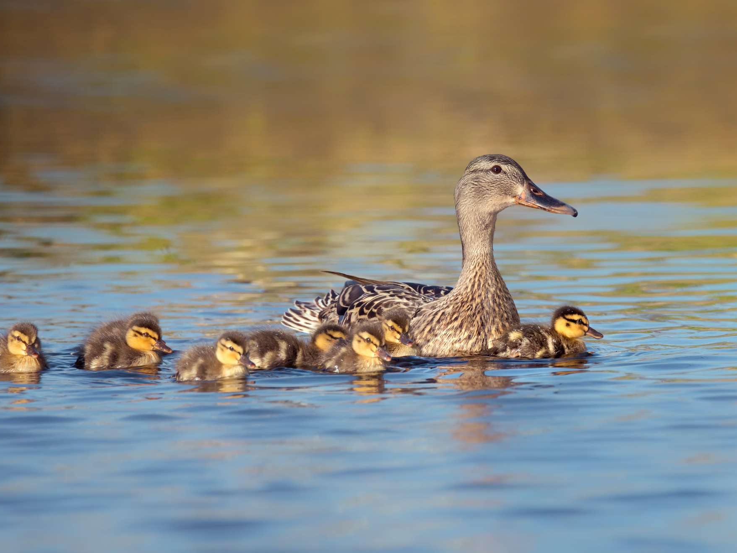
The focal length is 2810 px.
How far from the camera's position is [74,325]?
19.0m

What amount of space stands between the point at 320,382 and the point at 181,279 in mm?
7834

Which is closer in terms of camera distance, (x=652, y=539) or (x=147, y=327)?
(x=652, y=539)

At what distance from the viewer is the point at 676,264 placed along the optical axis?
23.3 meters

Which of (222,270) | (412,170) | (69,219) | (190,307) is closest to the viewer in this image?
(190,307)

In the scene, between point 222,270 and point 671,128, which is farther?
point 671,128

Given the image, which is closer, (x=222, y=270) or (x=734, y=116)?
(x=222, y=270)

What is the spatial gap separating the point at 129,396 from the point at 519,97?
48.1 meters

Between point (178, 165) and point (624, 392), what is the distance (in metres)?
29.0

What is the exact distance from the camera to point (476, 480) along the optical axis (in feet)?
35.8

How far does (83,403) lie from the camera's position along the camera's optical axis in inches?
544

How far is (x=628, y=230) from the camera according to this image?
27.5m

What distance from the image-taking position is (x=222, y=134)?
52.9 metres

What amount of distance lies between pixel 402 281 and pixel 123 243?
217 inches

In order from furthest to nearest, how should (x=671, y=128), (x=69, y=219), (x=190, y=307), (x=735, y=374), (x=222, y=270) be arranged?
(x=671, y=128), (x=69, y=219), (x=222, y=270), (x=190, y=307), (x=735, y=374)

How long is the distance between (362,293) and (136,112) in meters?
42.6

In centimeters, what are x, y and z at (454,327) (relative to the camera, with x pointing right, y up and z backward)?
(51, -31, -1680)

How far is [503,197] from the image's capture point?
57.1ft

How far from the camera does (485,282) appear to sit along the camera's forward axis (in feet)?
56.3

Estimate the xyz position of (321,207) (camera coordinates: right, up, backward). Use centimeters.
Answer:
(-54, 80, -3244)

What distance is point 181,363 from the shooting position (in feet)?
49.8

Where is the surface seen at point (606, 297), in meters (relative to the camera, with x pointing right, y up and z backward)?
(1.73, -0.15, -20.40)

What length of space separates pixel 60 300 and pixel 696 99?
133ft
